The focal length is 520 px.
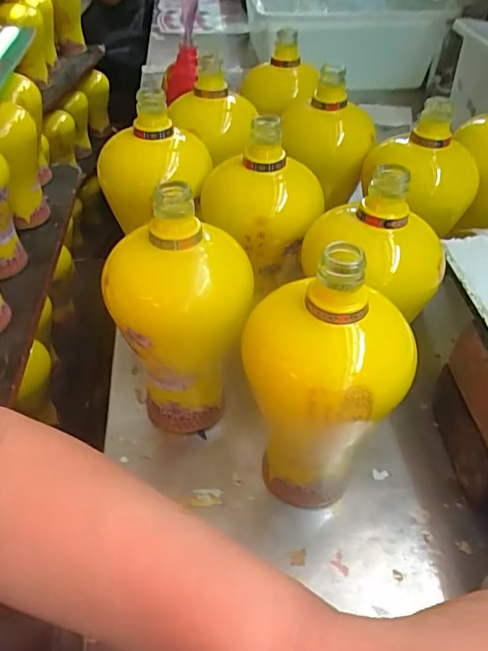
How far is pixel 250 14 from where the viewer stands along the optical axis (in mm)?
1042

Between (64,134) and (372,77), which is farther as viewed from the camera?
(64,134)

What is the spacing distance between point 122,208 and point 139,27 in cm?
94.6

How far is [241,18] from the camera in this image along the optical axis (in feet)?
3.550

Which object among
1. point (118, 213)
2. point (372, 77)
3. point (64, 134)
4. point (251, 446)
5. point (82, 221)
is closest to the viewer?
point (251, 446)

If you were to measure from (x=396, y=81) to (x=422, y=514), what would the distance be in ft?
3.024

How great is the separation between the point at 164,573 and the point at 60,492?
0.241 ft

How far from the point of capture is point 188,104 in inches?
20.41

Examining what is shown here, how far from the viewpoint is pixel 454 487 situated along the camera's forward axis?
16.40 inches

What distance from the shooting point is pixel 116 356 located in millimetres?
513

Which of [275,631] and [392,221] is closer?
[275,631]

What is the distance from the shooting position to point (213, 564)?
22.4 cm

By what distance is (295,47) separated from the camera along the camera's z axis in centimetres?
59.5

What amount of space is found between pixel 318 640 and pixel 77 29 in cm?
118.4

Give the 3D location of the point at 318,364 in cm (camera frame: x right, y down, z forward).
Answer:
(4.4, 2.3, 31.0)

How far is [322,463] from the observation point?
348 mm

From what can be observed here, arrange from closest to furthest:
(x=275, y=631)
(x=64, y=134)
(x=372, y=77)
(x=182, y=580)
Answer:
(x=275, y=631) → (x=182, y=580) → (x=372, y=77) → (x=64, y=134)

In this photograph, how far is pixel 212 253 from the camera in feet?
1.238

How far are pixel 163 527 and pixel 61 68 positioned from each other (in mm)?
1104

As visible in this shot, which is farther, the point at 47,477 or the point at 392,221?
the point at 392,221

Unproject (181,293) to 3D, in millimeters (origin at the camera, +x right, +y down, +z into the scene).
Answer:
(-43, -22, 354)

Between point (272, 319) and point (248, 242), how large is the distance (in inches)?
5.23

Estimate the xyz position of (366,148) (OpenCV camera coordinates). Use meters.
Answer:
(0.124, -0.179, 0.528)
